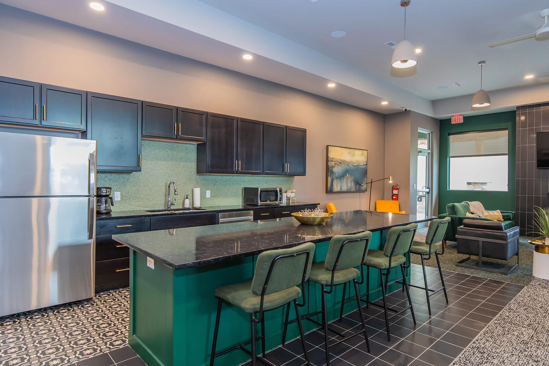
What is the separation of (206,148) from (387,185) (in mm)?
5521

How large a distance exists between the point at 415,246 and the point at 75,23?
4.67 metres

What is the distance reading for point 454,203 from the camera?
20.6 feet

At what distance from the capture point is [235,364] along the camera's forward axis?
2.29m

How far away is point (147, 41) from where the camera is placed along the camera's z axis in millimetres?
4198

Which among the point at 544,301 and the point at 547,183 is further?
the point at 547,183

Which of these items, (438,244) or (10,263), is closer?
(10,263)

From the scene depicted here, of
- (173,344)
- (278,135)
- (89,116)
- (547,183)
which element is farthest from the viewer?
(547,183)

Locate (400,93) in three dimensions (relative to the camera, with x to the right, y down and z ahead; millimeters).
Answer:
(2963, -2113, 7462)

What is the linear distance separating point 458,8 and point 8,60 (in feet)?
17.1

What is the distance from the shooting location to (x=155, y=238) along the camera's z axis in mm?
2402

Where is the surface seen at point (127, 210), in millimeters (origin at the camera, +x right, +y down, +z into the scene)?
(-1932, 367, 4252)

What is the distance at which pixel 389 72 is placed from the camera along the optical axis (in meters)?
6.35

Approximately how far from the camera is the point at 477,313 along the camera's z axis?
3.20 m

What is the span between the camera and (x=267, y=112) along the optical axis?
5843 millimetres

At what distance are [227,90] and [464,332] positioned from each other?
14.8 feet

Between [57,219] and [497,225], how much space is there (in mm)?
5662

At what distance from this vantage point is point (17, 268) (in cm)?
305

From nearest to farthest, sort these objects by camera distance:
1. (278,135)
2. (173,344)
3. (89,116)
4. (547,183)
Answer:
(173,344), (89,116), (278,135), (547,183)

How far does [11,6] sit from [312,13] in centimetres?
337

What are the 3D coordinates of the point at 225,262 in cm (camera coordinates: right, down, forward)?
(-34, 56, 226)

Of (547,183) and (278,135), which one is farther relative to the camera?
(547,183)

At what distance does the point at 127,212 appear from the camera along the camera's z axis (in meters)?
4.05
